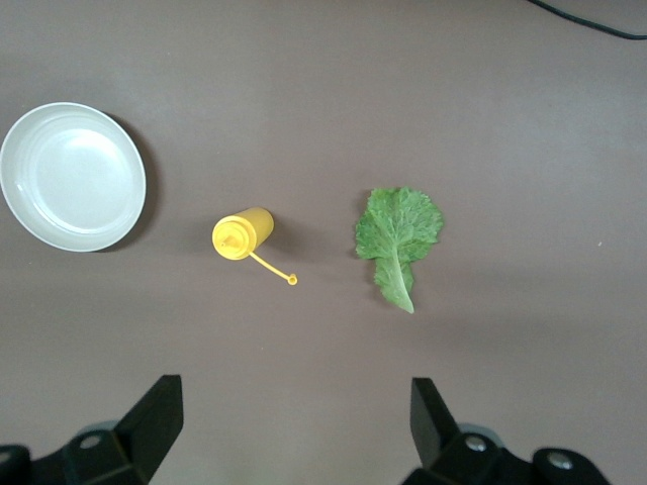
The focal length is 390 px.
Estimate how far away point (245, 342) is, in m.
0.59
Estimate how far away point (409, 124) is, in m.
0.53
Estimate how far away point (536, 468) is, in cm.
9.6
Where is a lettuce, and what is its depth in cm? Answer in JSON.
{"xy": [397, 237], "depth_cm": 53.2}
